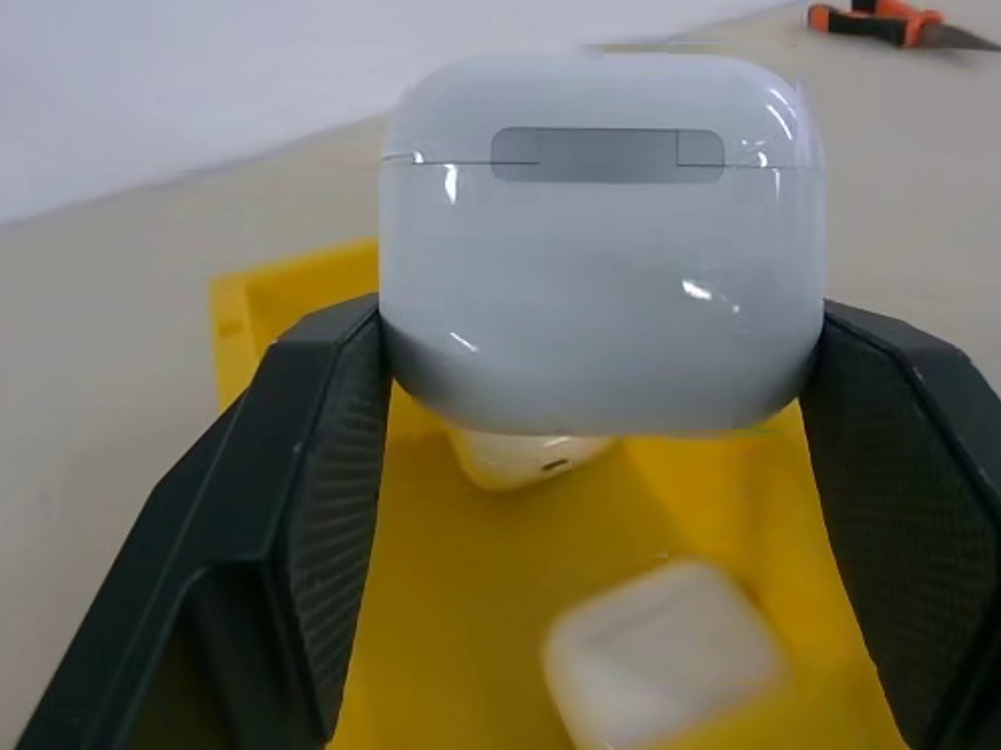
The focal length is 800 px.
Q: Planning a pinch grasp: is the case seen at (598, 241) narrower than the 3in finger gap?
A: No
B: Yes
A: B
